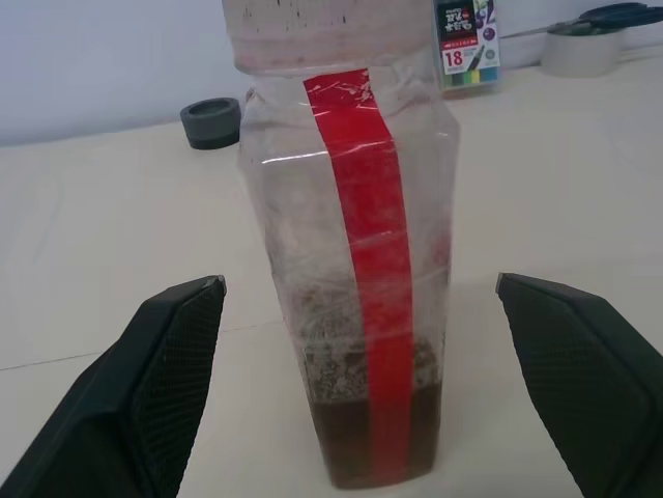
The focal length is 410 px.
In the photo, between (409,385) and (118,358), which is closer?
(118,358)

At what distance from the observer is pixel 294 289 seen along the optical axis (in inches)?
3.97

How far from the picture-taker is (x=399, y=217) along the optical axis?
90mm

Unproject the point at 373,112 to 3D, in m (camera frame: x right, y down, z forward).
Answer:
(0.009, -0.029, 0.088)

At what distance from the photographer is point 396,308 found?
0.105 metres

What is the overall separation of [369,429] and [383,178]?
88 mm

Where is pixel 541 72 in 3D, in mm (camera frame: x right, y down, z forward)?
(280, -238, 543)

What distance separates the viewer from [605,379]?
0.064m

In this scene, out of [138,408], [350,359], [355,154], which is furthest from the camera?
[350,359]

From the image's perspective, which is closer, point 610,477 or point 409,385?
point 610,477

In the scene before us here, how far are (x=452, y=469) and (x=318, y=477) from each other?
0.052 meters

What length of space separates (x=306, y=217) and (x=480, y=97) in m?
0.487

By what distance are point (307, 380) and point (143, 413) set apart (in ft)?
0.219

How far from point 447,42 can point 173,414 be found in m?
0.518

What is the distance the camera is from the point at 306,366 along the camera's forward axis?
0.118 meters

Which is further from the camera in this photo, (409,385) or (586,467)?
(409,385)

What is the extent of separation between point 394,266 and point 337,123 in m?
0.035

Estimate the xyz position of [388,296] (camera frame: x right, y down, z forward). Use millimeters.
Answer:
(14, 12, 102)

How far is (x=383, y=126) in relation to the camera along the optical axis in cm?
8.5

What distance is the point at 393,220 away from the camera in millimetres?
90

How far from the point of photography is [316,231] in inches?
3.57

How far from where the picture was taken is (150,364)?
0.207ft

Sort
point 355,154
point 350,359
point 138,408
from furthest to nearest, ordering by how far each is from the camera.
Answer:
point 350,359, point 355,154, point 138,408
